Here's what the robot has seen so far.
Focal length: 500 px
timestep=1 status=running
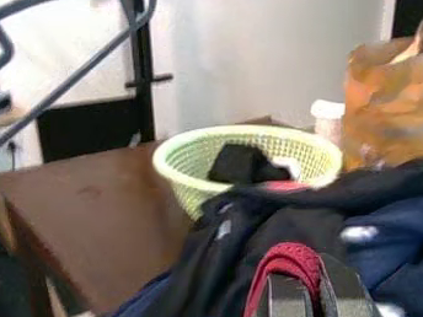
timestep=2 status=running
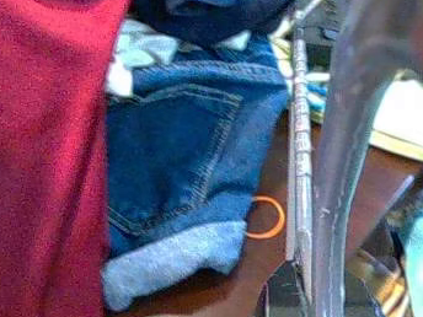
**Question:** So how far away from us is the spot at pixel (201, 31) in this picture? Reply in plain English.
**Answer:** Maybe 35.9 centimetres.

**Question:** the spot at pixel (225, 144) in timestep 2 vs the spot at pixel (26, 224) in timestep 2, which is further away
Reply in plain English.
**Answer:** The spot at pixel (225, 144) in timestep 2 is farther.

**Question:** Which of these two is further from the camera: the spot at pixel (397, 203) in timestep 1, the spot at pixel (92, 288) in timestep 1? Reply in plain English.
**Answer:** It would be the spot at pixel (92, 288) in timestep 1.

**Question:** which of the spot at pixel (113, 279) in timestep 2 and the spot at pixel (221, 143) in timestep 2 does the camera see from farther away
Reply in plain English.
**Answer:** My answer is the spot at pixel (221, 143) in timestep 2.

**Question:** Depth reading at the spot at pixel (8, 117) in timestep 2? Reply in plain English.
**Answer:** Roughly 25.2 centimetres.

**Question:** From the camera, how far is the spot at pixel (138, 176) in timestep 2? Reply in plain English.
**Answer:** Approximately 33.7 centimetres.

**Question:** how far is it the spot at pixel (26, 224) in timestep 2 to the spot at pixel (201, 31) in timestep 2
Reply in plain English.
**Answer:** About 17.8 centimetres, straight-line.

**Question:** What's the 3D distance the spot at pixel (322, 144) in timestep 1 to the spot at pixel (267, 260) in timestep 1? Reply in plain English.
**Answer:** Looks like 69.2 centimetres.

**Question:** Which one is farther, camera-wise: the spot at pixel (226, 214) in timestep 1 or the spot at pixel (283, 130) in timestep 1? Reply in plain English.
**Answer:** The spot at pixel (283, 130) in timestep 1 is the farther one.

